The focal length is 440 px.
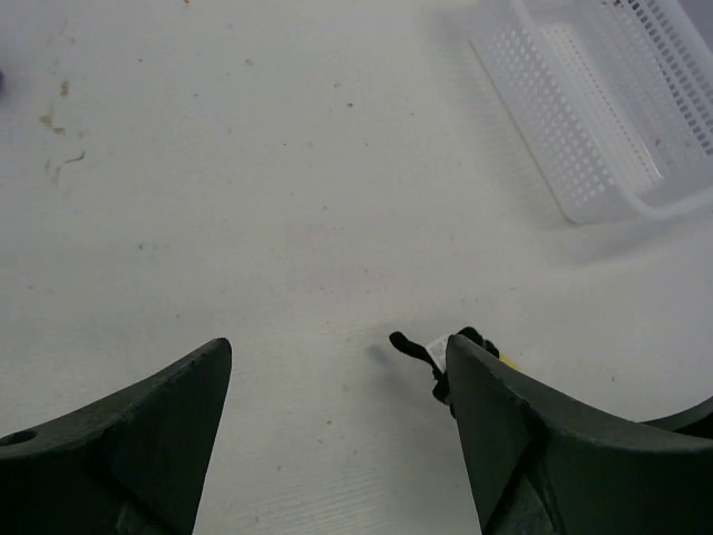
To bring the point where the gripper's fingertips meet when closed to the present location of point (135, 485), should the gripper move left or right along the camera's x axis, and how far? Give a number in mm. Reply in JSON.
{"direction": "left", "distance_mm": 36}

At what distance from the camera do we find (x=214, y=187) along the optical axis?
1.234 feet

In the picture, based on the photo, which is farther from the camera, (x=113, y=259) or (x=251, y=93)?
(x=251, y=93)

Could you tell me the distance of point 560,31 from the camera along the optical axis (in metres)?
0.597

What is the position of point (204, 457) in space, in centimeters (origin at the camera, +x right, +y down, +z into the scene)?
(-4.5, 5.2, 12.1)

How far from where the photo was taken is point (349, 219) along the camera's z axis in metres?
0.409

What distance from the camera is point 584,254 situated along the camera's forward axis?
489 millimetres

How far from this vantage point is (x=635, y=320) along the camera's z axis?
0.483 m

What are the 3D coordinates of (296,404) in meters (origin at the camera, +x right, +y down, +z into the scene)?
(-0.053, 0.105, 0.342)

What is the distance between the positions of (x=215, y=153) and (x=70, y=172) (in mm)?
114

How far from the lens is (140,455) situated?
0.085 meters

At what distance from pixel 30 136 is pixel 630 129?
0.673 meters

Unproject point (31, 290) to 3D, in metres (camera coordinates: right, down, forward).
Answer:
(-0.239, 0.014, 0.309)

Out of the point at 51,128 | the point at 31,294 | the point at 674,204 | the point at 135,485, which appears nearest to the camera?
the point at 135,485

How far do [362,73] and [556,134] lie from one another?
8.47 inches

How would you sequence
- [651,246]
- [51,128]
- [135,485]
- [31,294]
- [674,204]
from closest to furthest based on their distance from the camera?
[135,485], [31,294], [51,128], [674,204], [651,246]

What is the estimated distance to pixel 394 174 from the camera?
0.441 metres

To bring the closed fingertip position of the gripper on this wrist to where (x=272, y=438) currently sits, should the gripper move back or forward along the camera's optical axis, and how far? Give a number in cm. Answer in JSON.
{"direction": "forward", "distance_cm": 18.0}

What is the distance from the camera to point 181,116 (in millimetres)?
387

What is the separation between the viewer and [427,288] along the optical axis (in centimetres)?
41.2

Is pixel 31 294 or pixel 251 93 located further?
pixel 251 93

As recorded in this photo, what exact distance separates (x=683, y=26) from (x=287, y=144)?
1.643ft

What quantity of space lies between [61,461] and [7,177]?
1.188 feet

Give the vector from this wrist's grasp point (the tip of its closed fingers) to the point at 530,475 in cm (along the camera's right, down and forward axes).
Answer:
(3.9, 1.3, -6.9)

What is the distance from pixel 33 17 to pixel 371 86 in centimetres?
30.9

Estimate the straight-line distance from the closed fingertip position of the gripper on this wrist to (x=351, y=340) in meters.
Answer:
0.226

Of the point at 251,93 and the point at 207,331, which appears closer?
the point at 207,331
